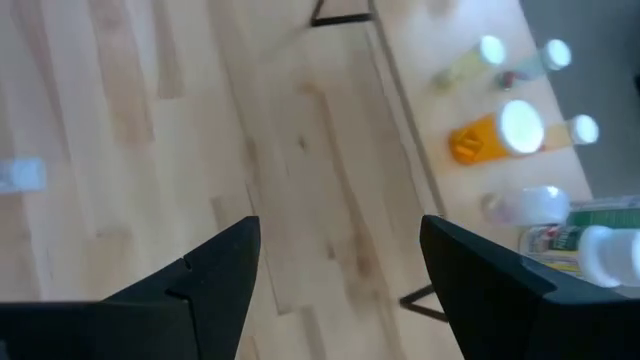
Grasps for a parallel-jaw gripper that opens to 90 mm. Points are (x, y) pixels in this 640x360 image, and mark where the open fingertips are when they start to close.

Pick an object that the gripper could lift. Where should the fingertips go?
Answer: [[479, 102], [507, 172]]

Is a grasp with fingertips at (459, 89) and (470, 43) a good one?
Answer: Yes

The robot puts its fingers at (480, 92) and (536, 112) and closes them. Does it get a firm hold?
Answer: No

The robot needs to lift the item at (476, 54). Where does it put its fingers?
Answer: [[453, 44], [482, 87]]

